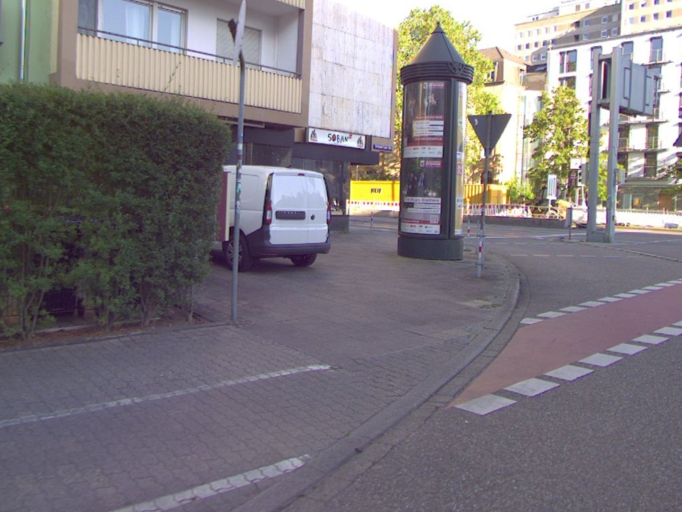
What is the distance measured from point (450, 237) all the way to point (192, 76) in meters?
6.96

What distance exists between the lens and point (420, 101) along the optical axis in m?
14.2

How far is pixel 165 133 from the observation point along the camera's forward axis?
608cm

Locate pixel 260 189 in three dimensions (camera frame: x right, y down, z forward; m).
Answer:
(-1.38, -1.08, 10.18)

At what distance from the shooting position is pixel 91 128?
5.54 m

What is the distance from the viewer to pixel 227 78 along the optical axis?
14.3 meters

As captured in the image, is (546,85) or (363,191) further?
(546,85)

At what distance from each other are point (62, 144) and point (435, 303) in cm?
545

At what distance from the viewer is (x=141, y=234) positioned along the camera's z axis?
6.15m

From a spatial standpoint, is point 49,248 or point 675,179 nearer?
point 49,248

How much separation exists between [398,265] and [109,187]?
7129mm

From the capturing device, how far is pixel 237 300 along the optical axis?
7070mm

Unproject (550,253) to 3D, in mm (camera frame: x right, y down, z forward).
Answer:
(5897, -101, 18359)

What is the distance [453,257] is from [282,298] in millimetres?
7078

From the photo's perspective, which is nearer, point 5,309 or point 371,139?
point 5,309

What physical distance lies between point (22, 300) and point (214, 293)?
302cm

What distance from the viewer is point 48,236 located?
18.3ft

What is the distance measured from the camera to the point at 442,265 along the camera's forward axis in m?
12.7

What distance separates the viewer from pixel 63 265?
19.4 ft

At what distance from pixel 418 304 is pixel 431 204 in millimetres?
5993

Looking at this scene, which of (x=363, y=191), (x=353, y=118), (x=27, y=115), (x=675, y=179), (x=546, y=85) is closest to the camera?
(x=27, y=115)

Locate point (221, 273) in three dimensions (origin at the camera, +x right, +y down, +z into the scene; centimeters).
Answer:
(-196, 29, 983)

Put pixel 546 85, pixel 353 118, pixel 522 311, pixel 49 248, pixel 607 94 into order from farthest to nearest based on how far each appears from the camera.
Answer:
pixel 546 85 > pixel 607 94 > pixel 353 118 > pixel 522 311 > pixel 49 248
